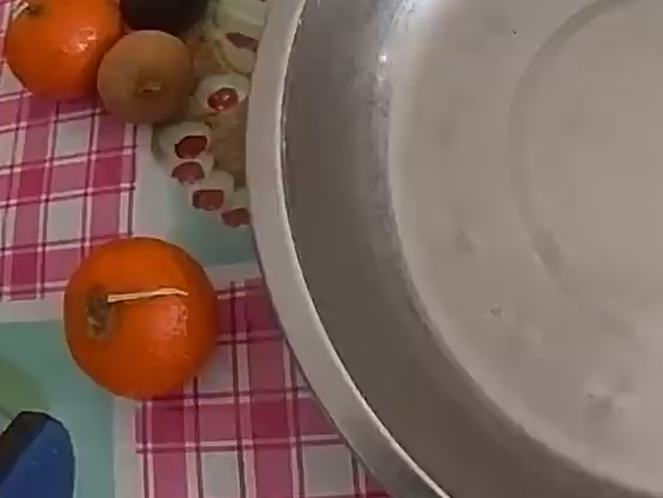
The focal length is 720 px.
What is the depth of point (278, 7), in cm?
16.9
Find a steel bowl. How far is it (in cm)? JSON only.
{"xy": [643, 113], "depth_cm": 18.4}
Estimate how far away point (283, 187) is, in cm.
15.3
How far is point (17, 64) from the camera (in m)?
0.187
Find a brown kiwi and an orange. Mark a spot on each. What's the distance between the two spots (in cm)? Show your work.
Brown kiwi: pixel (147, 75), depth ≈ 18.3 cm
Orange: pixel (140, 304), depth ≈ 14.9 cm
Difference across the image ≈ 5.6 cm
Depth difference = 18.3 - 14.9 = 3.4 cm
Distance = √(difference across the image² + depth difference²) = √(5.6² + 3.4²) = 6.6 cm
